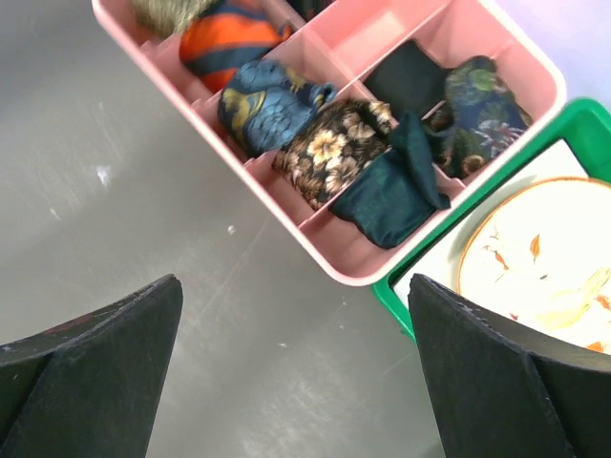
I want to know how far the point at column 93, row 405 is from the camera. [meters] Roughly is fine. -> 0.08 m.
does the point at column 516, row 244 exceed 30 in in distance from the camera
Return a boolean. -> False
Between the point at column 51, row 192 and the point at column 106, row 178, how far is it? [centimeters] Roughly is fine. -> 5 cm.
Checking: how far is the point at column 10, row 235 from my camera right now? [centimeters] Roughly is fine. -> 33 cm.
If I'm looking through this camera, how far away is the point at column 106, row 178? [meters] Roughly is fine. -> 0.34 m.
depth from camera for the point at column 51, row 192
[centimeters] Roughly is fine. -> 34 cm.
